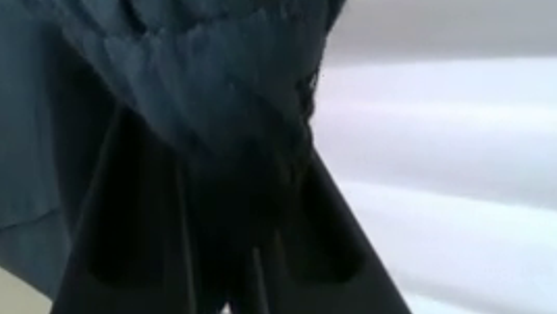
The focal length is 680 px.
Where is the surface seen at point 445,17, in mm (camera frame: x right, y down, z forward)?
(169, -144, 731)

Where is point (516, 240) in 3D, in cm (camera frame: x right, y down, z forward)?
(26.2, 9.2, 83.2)

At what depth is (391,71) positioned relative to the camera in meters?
0.819

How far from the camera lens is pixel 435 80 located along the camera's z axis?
0.784 meters

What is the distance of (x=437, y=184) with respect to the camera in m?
0.878

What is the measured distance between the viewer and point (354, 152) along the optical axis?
93.9cm

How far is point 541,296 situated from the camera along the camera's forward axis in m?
0.853

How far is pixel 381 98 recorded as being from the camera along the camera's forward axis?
85.6 centimetres

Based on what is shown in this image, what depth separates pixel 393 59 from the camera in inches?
31.71

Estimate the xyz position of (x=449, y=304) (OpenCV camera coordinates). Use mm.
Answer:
(221, 195, 972)

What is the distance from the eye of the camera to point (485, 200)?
2.733 ft

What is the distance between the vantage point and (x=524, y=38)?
26.95 inches
